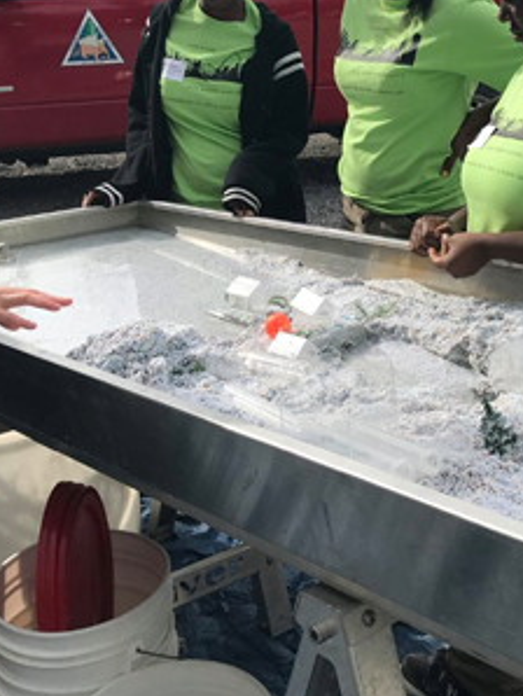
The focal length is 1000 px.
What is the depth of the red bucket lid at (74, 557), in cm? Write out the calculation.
Endpoints: (73, 481), (72, 630)
True size ~ 29.3 cm
Size in the image = sqrt((73 - 72)**2 + (630 - 481)**2) = 149 px
Distance from the camera = focal length * true size / size in the image = 1000 * 29.3 / 149 = 196.6 cm
